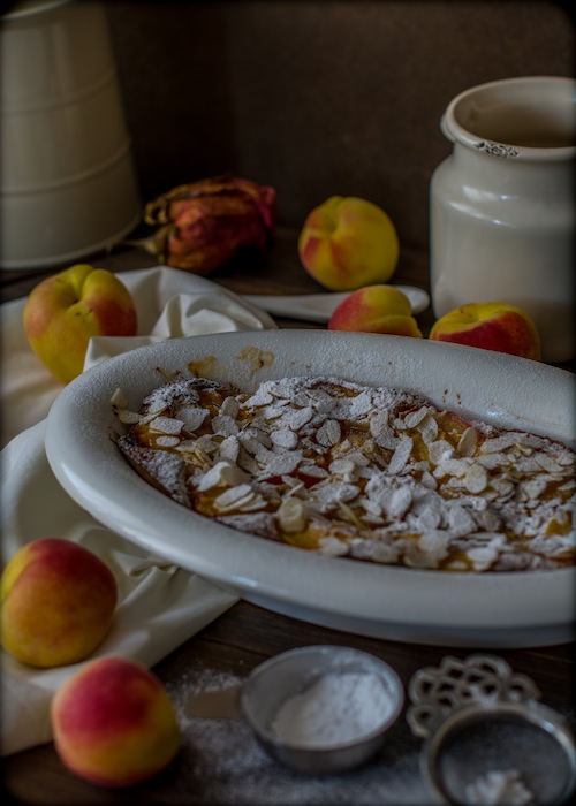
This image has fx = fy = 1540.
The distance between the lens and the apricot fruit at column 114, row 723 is 59 cm.
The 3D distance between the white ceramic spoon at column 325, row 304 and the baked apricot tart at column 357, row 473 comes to 25 cm.
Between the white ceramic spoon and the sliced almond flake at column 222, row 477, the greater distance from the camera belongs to the white ceramic spoon.
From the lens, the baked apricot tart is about 69 cm away.
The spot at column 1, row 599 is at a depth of 66 cm.
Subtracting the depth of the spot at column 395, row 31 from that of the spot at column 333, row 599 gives -39 cm.
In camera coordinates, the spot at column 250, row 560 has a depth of 62 cm.
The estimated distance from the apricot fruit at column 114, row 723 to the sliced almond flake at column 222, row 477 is 13 cm.
